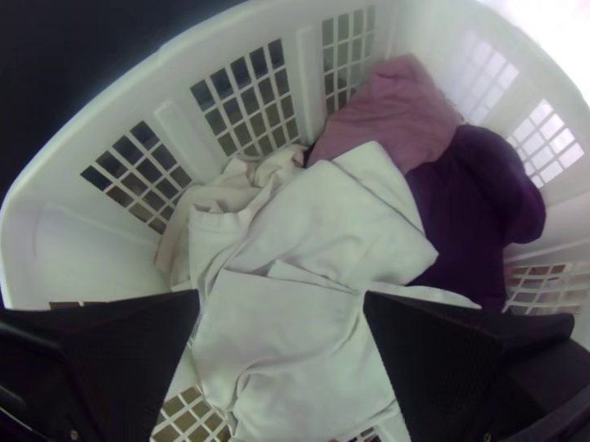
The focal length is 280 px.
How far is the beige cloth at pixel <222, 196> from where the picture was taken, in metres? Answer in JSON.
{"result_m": 0.310}

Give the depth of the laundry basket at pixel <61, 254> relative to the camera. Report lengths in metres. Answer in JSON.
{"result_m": 0.191}

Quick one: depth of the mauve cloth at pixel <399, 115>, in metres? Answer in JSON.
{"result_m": 0.338}

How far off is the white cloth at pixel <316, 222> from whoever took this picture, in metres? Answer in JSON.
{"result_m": 0.307}

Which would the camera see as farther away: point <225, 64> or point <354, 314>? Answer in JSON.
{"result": "point <354, 314>"}

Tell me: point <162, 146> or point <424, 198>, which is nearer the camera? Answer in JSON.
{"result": "point <162, 146>"}

